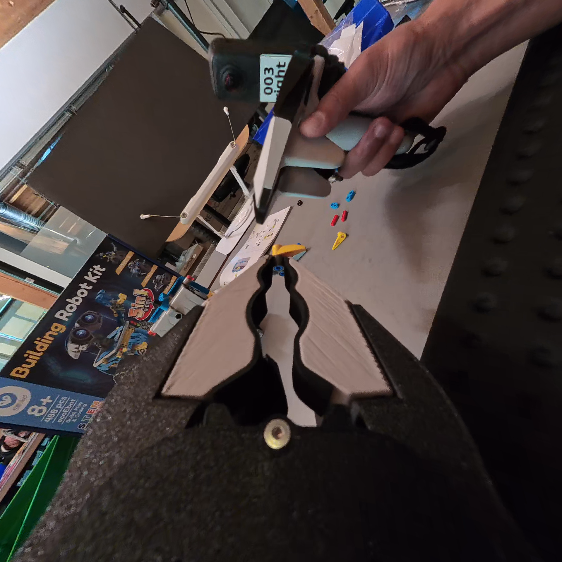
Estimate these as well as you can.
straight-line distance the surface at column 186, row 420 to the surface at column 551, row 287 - 15.9 cm
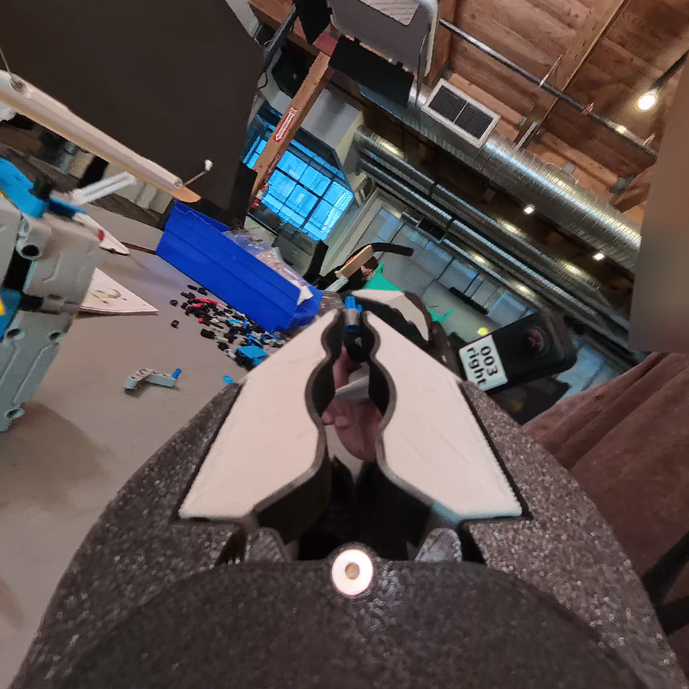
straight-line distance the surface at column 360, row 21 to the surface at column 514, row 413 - 136.1 cm
